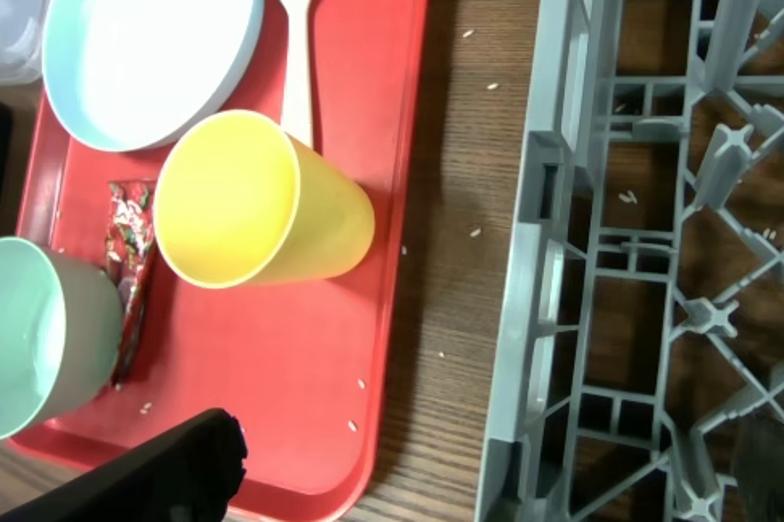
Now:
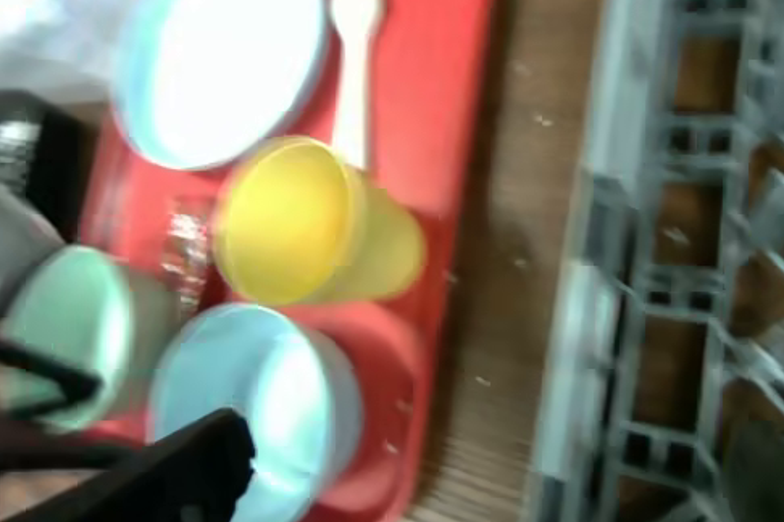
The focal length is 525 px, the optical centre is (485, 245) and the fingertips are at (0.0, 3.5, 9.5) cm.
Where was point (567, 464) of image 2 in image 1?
[523, 429]
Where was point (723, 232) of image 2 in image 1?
[678, 196]
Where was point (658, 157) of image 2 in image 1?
[604, 118]
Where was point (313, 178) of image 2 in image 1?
[255, 153]
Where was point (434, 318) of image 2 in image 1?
[389, 294]
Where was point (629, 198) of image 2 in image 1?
[576, 158]
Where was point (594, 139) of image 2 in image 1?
[535, 96]
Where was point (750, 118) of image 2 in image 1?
[696, 75]
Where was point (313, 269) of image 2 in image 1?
[259, 249]
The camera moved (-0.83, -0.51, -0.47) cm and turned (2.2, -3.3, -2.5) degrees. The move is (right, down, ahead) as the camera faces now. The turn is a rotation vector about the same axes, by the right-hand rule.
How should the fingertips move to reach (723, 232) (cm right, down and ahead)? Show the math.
In image 1: (678, 196)
Lens distortion: small
With the camera's turn undone = (678, 196) rotated by (-2.2, 3.3, 2.5) degrees = (714, 225)
Disparity in x = 714 − 723 = -9 px, too small to triangulate
Depth by eye ≈ 23.0 cm
Right of the camera = (x − centre x) × depth / focal length = (723 − 485) × 23.0 / 525 = 10.4 cm
Down from the camera = (y − centre y) × depth / focal length = (232 − 245) × 23.0 / 525 = -0.6 cm
From the fingertips = (right, down, depth) − fingertips = (10.4, -0.6, 23.0) − (0.0, 3.5, 9.5) = (10.4, -4.1, 13.5) cm
Would the fingertips close on that exact spot? no
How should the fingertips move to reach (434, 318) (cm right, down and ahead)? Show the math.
In image 1: (389, 294)
Lens distortion: small
With the camera's turn undone = (389, 294) rotated by (-2.2, 3.3, 2.5) degrees = (417, 310)
Disparity in x = 417 − 434 = -17 px
Pixels from centre = 417 − 485 = -68 px
Depth = (focal length × move right − pixels from centre × move ahead) / disparity = (525 × (-0.83) − (-68) × (-0.47)) / (-17) = (-435.75 − 31.96) / (-17) = -467.71 / (-17) = 27.5 cm
Right of the camera = (x − centre x) × depth / focal length = (434 − 485) × 27.5 / 525 = -2.7 cm
Down from the camera = (y − centre y) × depth / focal length = (318 − 245) × 27.5 / 525 = 3.8 cm
From the fingertips = (right, down, depth) − fingertips = (-2.7, 3.8, 27.5) − (0.0, 3.5, 9.5) = (-2.7, 0.3, 18.0) cm
Would the fingertips close on that exact spot? no
